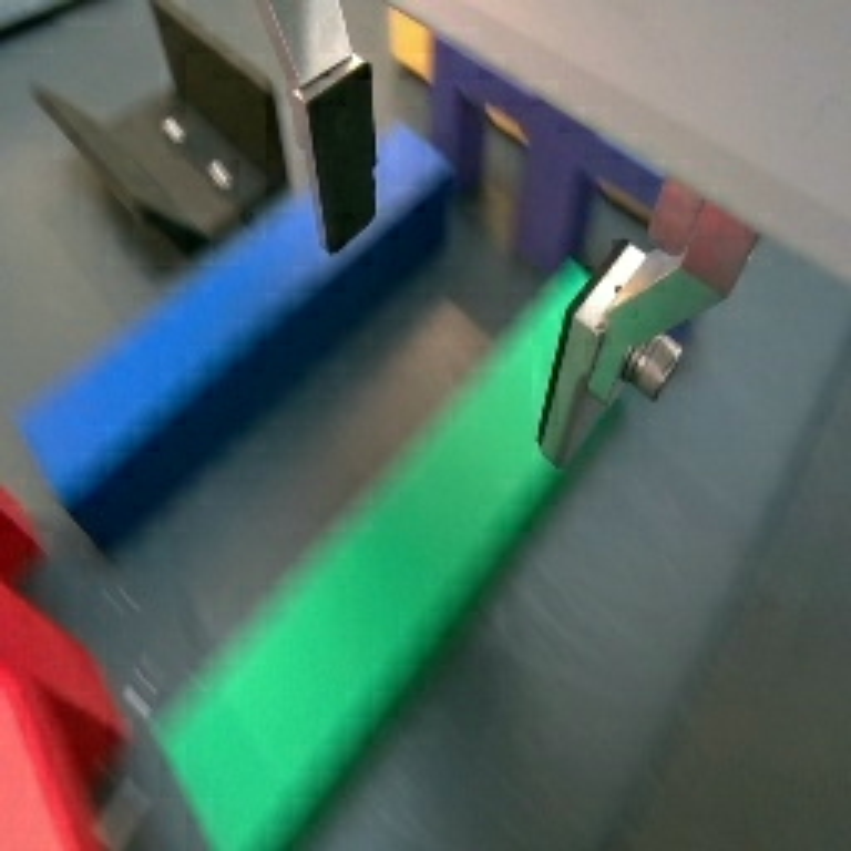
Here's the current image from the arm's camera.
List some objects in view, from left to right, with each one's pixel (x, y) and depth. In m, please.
- red plastic block: [34, 649], 0.143 m
- blue rectangular block: [118, 433], 0.187 m
- black metal bracket: [194, 161], 0.310 m
- green rectangular block: [257, 746], 0.142 m
- purple plastic block: [570, 161], 0.229 m

